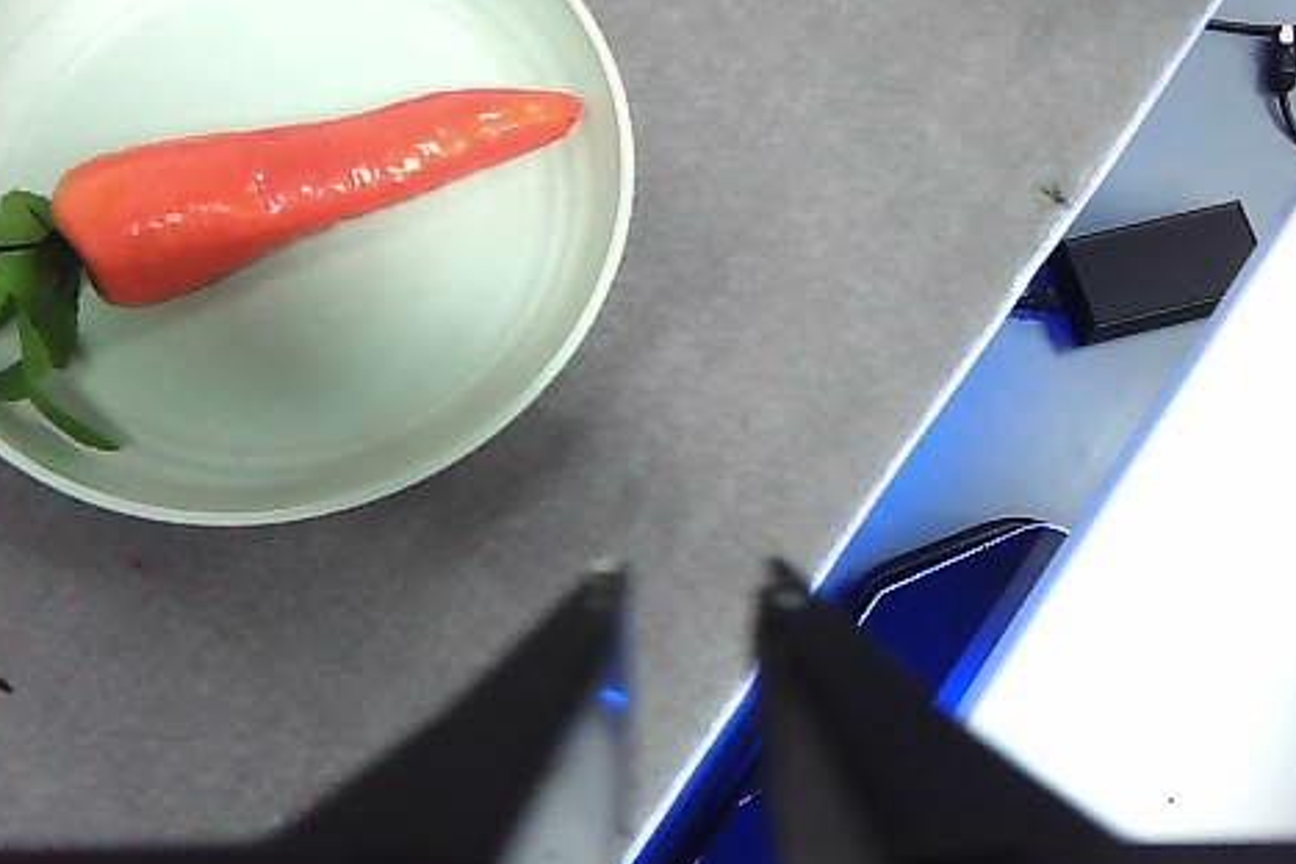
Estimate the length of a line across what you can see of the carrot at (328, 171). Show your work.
Physical size ≈ 13.9 cm
Edges: (72, 244), (578, 100)
Size in pixels = √((578 − 72)² + (244 − 100)²) = 526 px
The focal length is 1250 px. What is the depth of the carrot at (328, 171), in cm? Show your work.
Depth = focal length × physical size ÷ size in pixels = 1250 × 13.9 ÷ 526 = 33.0 cm
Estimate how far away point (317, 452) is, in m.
0.338
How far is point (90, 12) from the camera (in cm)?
37.0
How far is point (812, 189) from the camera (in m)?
0.374
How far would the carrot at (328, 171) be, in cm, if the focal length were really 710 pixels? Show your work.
Depth = focal length × physical size ÷ size in pixels = 710 × 13.9 ÷ 526 = 18.8 cm
